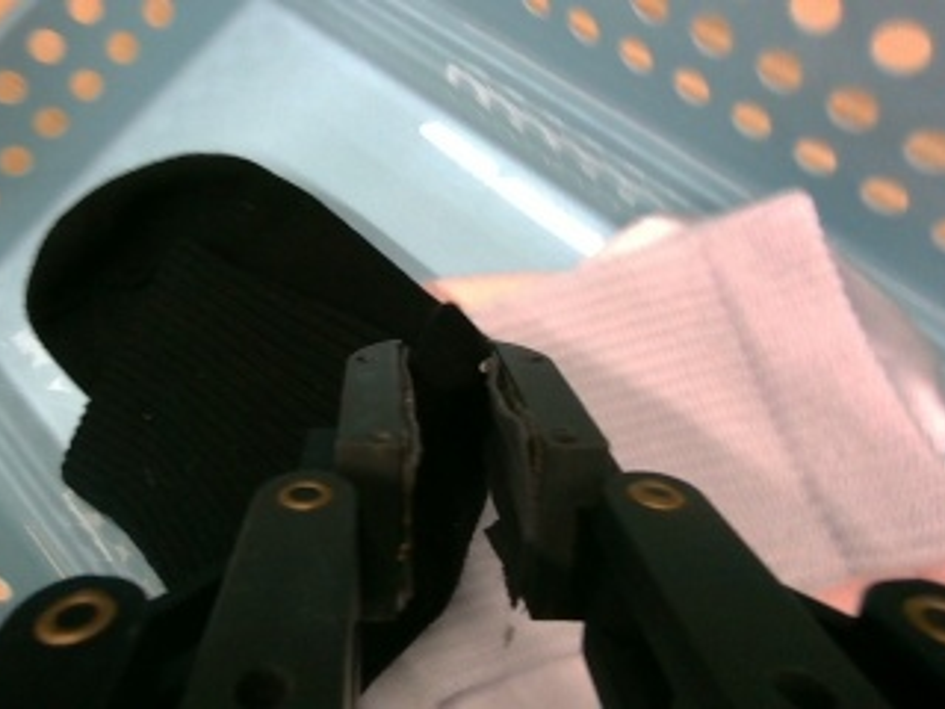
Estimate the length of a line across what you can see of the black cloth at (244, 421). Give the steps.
True size ≈ 8.7 cm
Endpoints: (143, 549), (377, 256)
Size in the image = √((377 - 143)² + (549 - 256)²) = 375 px
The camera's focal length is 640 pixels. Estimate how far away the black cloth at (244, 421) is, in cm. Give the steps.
Depth = focal length × true size / size in the image = 640 × 8.7 / 375 = 14.8 cm
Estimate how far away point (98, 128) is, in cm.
19.3
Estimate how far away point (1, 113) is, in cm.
17.1
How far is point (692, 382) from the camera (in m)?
0.12
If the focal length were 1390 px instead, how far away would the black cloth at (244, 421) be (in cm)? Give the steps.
Depth = focal length × true size / size in the image = 1390 × 8.7 / 375 = 32.2 cm
